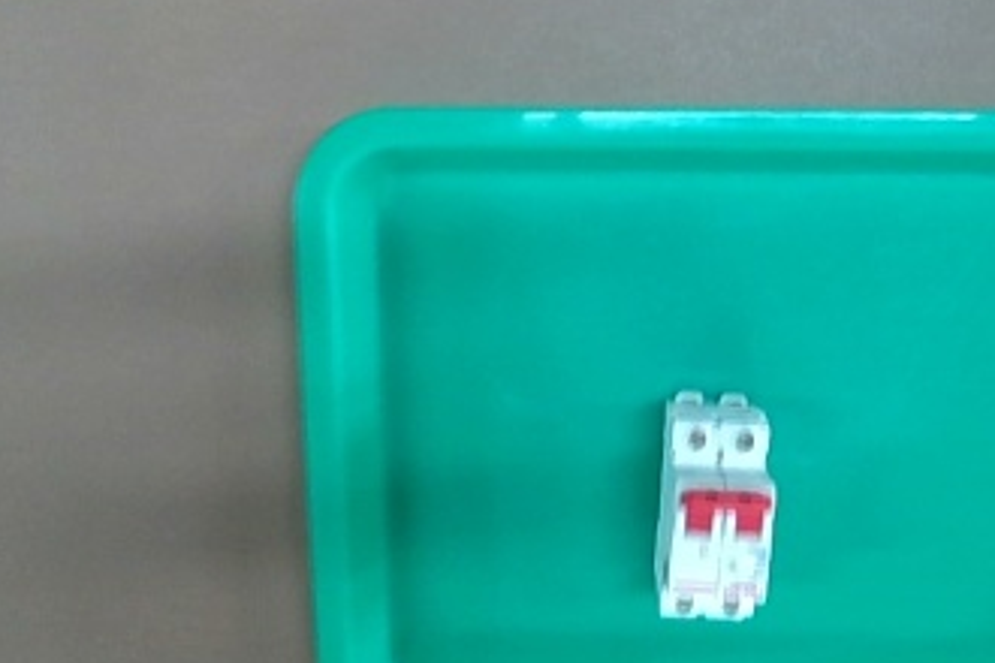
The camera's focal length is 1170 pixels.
1. Can you tell whether the breaker at x=719, y=495 is broader than 2 centimetres?
Yes.
2. How long would a straight line from the breaker at x=719, y=495 to the green tray at x=954, y=299 be? (in centimetres)
13.1 centimetres.
3. Depth to the green tray, please. (in centimetres)
45.3 centimetres.
4. Tell me how long the breaker at x=719, y=495 is, end to end. (in centimetres)
8.3 centimetres.
